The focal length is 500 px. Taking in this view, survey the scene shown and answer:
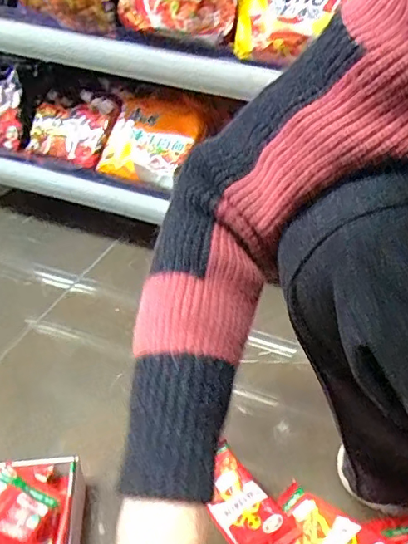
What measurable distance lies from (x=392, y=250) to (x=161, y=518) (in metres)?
0.176

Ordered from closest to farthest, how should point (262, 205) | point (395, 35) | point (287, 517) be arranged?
point (395, 35) → point (262, 205) → point (287, 517)

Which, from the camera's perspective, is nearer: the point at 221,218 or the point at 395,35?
the point at 395,35

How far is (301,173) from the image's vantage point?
26.8 cm

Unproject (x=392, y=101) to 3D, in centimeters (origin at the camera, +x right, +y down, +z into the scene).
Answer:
(9.1, -8.2, 23.8)

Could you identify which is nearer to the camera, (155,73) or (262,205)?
(262,205)

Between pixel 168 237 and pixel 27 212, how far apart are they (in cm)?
67.0

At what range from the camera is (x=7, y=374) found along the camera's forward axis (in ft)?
2.160

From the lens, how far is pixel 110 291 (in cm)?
86.0

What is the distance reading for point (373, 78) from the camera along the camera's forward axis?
0.236 m

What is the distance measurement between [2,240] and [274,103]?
2.283 feet

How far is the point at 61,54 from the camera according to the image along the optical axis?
0.702 meters

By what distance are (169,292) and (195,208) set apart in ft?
0.176

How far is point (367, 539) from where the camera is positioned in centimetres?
45.7

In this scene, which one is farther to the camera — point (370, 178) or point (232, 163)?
point (232, 163)

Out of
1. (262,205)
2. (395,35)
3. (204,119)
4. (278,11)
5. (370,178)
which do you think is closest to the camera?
(395,35)

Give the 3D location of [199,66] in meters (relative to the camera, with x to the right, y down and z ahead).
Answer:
(-0.005, -0.246, 0.615)

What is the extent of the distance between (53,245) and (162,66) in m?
0.385

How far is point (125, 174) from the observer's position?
2.502 ft

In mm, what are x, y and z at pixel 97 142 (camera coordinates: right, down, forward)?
(-157, -192, 768)

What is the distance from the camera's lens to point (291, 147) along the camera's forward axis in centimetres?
26.8

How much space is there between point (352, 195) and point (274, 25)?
395 millimetres

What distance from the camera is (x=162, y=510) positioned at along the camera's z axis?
24.9 cm
